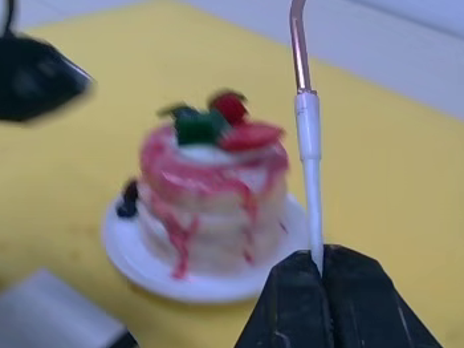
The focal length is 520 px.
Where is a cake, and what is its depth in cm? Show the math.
Position in the image: (210, 193)
Opposite edges: (204, 110), (204, 272)
Span in pixels = 272 - 110 = 162 px
Physical span ≈ 8.4 cm
Distance = focal length · physical span / span in pixels = 520 · 8.4 / 162 = 27.0 cm
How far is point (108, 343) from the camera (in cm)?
24.6
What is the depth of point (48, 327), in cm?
24.8
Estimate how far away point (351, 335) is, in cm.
7.0
